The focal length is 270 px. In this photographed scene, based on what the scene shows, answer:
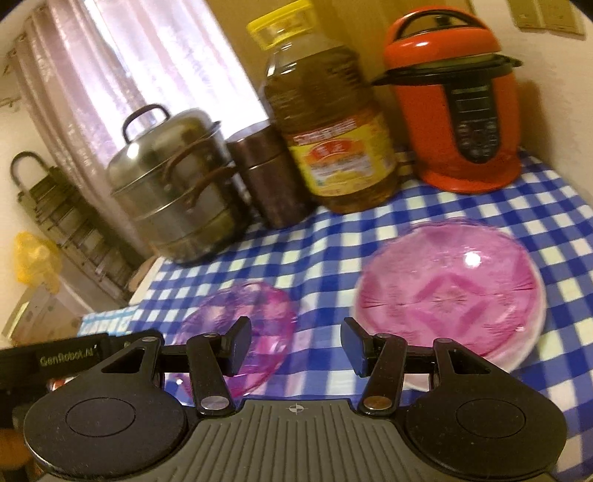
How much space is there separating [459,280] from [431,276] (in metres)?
0.034

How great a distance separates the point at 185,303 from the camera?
18.98 inches

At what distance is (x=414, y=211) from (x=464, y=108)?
181 millimetres

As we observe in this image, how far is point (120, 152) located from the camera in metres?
0.451

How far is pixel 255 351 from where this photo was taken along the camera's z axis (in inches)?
13.66

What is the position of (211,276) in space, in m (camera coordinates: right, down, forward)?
(-0.161, 0.038, 0.514)

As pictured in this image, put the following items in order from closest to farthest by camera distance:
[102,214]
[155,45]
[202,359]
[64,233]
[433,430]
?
[433,430] → [202,359] → [155,45] → [64,233] → [102,214]

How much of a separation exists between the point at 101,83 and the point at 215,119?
853mm

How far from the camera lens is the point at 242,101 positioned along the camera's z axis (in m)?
1.292

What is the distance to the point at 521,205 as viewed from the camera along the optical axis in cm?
30.6

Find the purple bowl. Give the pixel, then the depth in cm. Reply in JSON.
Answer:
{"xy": [270, 329], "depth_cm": 36.6}

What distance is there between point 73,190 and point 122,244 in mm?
671

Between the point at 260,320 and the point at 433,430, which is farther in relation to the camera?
the point at 260,320

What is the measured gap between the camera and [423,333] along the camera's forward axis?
9.87 inches

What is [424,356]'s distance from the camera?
0.083 m

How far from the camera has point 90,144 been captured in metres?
1.429

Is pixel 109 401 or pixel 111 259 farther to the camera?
pixel 111 259

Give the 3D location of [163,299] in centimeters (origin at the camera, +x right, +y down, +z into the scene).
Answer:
(-27.0, 8.8, 52.1)

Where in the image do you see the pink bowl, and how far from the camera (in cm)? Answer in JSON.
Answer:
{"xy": [450, 285], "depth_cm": 27.3}
